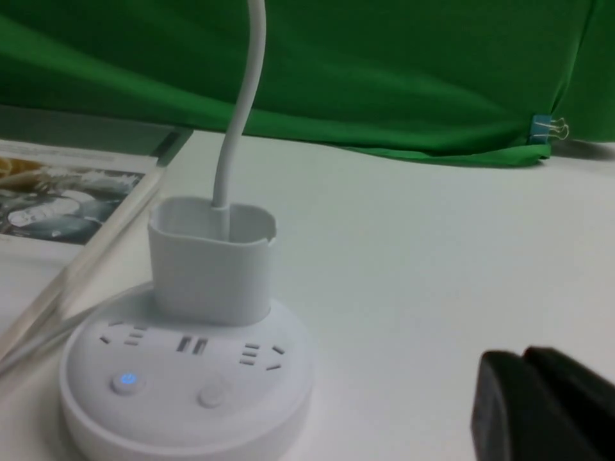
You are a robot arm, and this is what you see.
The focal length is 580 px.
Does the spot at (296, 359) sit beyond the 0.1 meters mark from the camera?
yes
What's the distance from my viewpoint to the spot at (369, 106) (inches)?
~24.0 inches
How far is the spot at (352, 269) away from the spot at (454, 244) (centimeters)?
~9.6 centimeters
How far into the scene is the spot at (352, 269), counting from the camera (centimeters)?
~43.2 centimeters
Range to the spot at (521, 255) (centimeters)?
~46.4 centimeters
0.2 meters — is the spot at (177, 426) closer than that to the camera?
no
